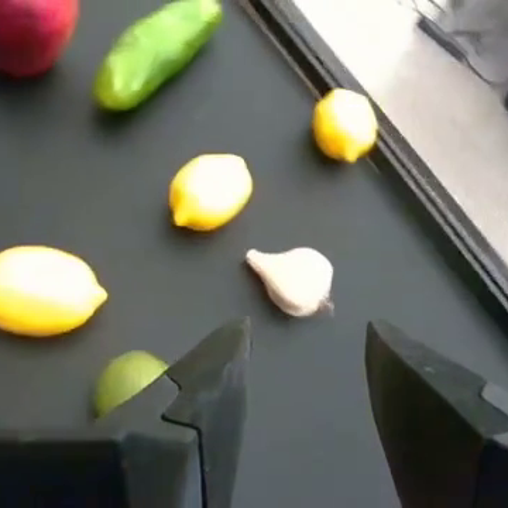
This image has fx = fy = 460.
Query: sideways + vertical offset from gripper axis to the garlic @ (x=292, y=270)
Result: Right 0.005 metres and down 0.066 metres.
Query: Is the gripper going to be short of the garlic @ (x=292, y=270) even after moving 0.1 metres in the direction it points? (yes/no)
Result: Yes.
